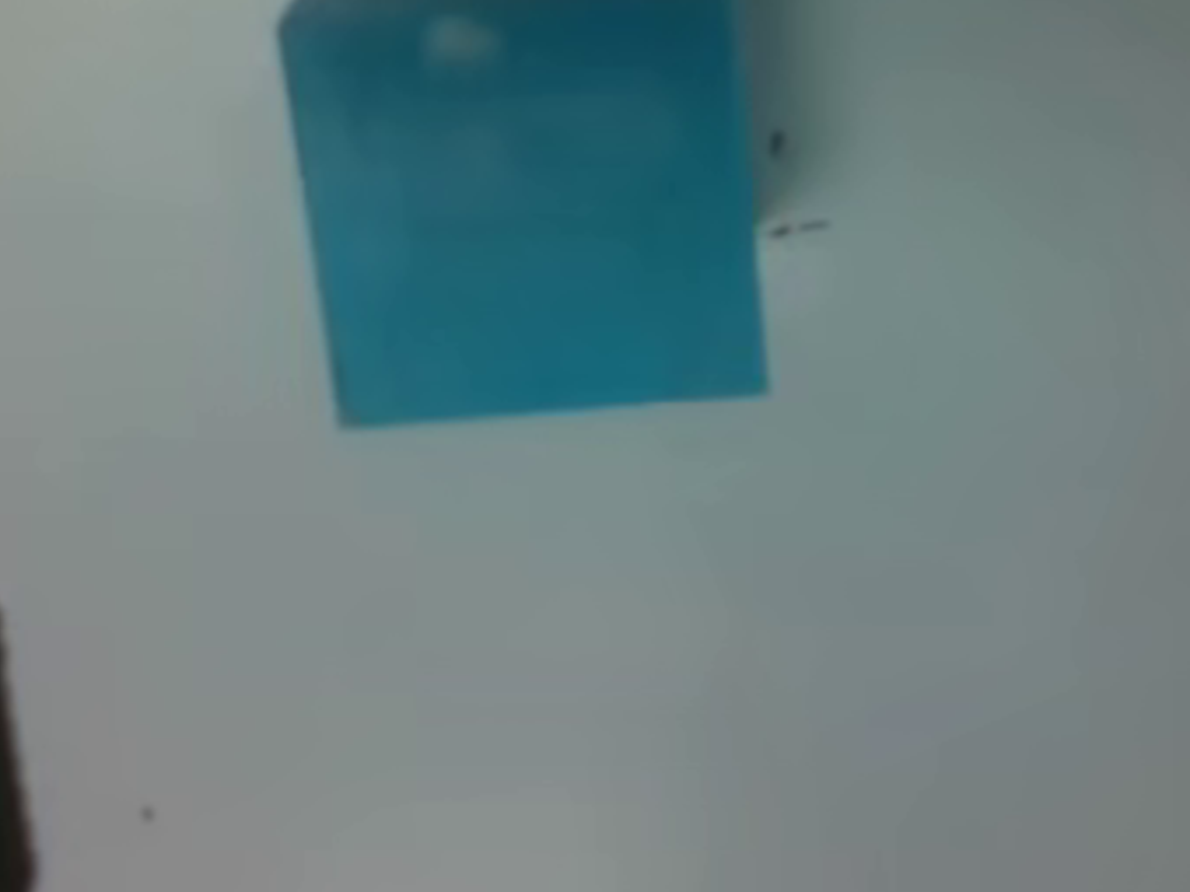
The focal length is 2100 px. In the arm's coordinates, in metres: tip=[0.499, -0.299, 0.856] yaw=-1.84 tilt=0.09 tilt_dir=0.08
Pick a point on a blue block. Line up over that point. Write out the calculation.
Blue block: at (519, 120)
Spot straight below the gripper: (707, 229)
Error right in the image ≈ -0.016 m
Error up in the image ≈ 0.010 m
Image right, in the arm's axes = (cos(yaw), sin(yaw)) = (cos(-1.84), sin(-1.84)) = (-0.266, -0.964)
Image up, in the arm's axes = (-sin(yaw), cos(yaw)) = (0.964, -0.266)
Move = error right × image right + error up × image up = -0.016 × (-0.266, -0.964) + 0.010 × (0.964, -0.266) = (0.014, 0.013) m
New position = tip + move = (0.499, -0.299) + (0.014, 0.013) = (0.513, -0.286) m
Distance to move = √(0.014² + 0.013²) = 0.019 m
Lined up already (within 0.02 m)? 0.019 < 0.02, so yes
